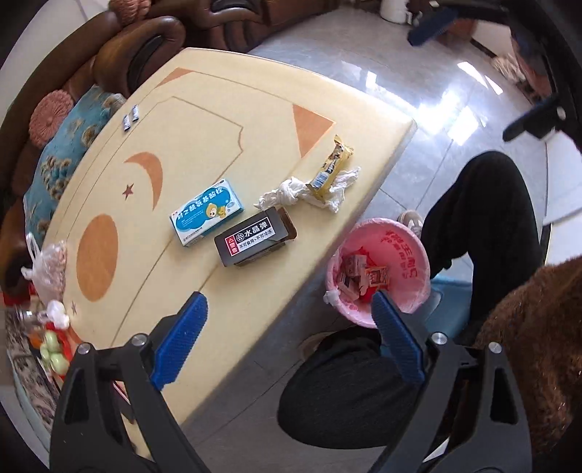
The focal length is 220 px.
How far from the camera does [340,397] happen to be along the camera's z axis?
0.28 m

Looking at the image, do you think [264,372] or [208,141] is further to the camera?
[264,372]

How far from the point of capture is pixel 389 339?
0.09 metres

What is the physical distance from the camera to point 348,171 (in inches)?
13.34

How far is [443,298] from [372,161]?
1.511ft

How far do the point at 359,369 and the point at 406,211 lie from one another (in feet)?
1.89

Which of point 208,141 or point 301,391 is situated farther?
point 208,141

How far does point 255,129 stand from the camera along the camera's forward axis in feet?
1.24

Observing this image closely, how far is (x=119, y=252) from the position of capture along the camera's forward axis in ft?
1.17

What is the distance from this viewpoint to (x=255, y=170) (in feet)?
1.17

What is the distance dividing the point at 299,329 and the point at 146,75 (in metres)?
1.34

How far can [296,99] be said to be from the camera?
1.270 feet

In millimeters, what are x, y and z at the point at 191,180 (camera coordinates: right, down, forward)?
(-180, -98, 370)

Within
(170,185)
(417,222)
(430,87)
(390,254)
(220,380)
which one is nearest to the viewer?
(220,380)

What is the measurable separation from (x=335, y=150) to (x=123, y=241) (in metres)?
0.43

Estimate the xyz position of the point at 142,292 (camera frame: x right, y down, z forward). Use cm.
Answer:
(-27.1, 10.7, 33.2)

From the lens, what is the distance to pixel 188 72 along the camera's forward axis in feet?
1.54

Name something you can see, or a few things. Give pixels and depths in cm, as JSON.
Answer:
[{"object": "cream table", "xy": [255, 120], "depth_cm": 38.5}, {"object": "black box", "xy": [255, 237], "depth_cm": 30.2}, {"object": "knotted white tissue", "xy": [282, 195], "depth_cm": 30.9}, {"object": "blue medicine box", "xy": [207, 213], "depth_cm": 32.5}, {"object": "pink liner", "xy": [407, 251], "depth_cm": 53.9}, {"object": "yellow snack wrapper", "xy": [331, 169], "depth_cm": 30.6}]
